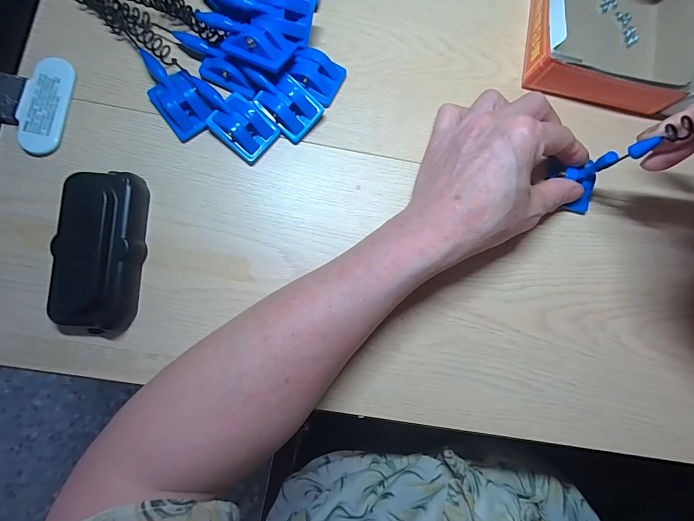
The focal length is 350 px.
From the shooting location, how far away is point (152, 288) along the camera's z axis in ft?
0.832

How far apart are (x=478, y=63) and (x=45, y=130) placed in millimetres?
339

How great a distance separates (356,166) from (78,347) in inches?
9.36

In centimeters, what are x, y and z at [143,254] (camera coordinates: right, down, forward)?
(-14.7, -0.4, 25.2)

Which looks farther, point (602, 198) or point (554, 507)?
point (554, 507)

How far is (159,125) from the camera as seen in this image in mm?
266

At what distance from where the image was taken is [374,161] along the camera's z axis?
276 millimetres

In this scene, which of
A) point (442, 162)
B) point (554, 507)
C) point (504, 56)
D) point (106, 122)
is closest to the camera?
point (442, 162)

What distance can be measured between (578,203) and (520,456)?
10.16 inches

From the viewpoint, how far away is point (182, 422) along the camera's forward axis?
18.1 cm

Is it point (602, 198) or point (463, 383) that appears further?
point (602, 198)

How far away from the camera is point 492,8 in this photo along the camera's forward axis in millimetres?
303

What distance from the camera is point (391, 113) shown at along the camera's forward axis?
0.922 ft

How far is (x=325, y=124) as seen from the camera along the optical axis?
10.86 inches

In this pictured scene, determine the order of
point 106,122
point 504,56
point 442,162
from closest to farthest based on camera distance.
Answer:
point 442,162 → point 106,122 → point 504,56

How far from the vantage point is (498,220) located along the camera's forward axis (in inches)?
8.37

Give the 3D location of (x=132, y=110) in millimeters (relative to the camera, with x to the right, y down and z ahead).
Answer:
(-163, -114, 266)

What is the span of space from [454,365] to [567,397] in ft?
0.294

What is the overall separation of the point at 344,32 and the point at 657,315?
1.111ft

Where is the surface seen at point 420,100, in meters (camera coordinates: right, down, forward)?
(0.059, -0.129, 0.283)

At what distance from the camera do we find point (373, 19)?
293mm

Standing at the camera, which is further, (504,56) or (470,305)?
(504,56)

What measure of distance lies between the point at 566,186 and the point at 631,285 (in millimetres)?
101
